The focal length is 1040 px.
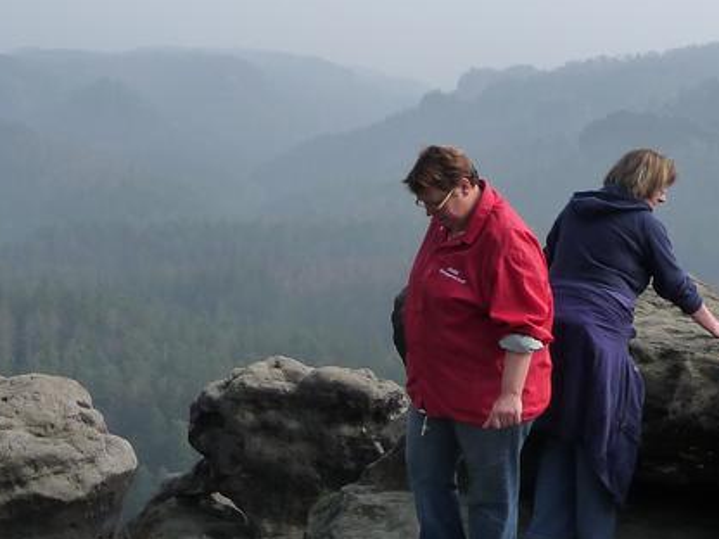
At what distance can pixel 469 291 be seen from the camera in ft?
22.6

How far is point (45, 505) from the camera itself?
12.6 meters

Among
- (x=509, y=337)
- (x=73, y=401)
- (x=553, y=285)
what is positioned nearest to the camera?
(x=509, y=337)

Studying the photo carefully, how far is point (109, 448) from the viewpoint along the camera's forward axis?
1387 centimetres

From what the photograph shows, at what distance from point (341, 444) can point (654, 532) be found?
8.46m

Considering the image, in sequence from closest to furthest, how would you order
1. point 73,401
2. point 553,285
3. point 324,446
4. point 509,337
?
point 509,337 < point 553,285 < point 73,401 < point 324,446

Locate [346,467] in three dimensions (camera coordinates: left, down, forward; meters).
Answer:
(0.28, 3.17, 17.29)

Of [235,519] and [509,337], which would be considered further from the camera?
[235,519]

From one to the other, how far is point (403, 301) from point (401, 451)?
2.72 metres

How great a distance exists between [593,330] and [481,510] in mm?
1665

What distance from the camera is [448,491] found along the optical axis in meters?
7.52

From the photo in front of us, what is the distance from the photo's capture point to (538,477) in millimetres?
8896

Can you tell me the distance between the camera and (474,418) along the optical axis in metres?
6.95

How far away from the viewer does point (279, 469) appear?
17.4 metres

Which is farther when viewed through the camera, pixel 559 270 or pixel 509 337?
pixel 559 270

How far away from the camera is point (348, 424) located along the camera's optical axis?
57.3 ft

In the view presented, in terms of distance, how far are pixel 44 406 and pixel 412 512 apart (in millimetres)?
6177

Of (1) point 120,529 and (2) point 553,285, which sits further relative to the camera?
(1) point 120,529

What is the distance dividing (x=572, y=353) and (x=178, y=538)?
33.8 ft

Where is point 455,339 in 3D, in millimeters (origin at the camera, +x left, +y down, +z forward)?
(-586, 440, 6965)

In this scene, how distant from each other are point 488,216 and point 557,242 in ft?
6.48

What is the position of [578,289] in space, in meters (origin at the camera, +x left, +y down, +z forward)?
(-1.60, 0.13, 8.31)

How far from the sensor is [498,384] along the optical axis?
6926mm
